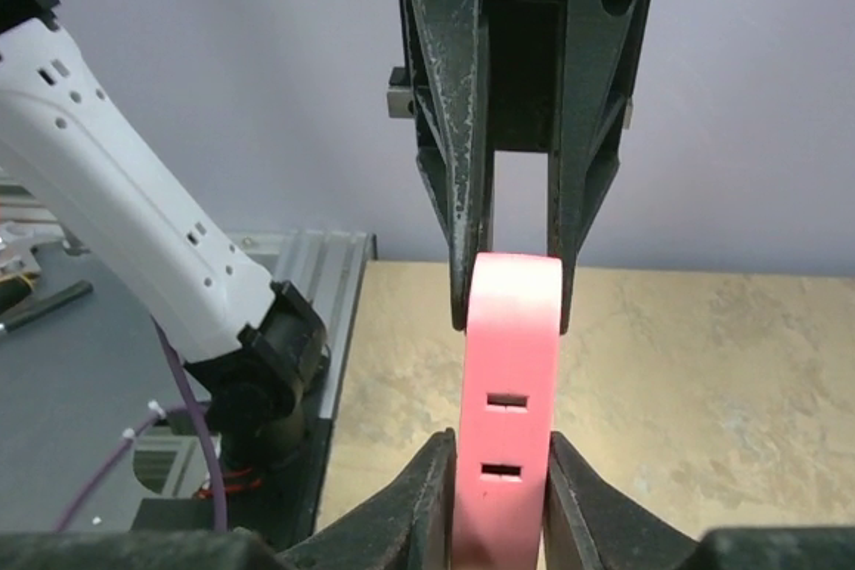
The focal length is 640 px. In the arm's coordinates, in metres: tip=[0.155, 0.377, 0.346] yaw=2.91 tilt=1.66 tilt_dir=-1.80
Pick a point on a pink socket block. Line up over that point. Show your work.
Pink socket block: at (514, 297)
Spot straight below the gripper: (498, 441)
Gap right in the picture ≈ 0.000 m
Gap up in the picture ≈ -0.004 m
Picture right, in the arm's axes = (cos(yaw), sin(yaw)) = (cos(2.91), sin(2.91)) = (-0.973, 0.230)
Picture up, in the arm's axes = (-sin(yaw), cos(yaw)) = (-0.230, -0.973)
Move = gap right · picture right + gap up · picture up = 0.000 · (-0.973, 0.230) + (-0.004) · (-0.230, -0.973) = (0.001, 0.004) m
Target = tip + move = (0.155, 0.377) + (0.001, 0.004) = (0.156, 0.381) m
Length of the move = √(0.001² + 0.004²) = 0.004 m
Already lined up (within 0.02 m)? 0.004 < 0.02, so yes
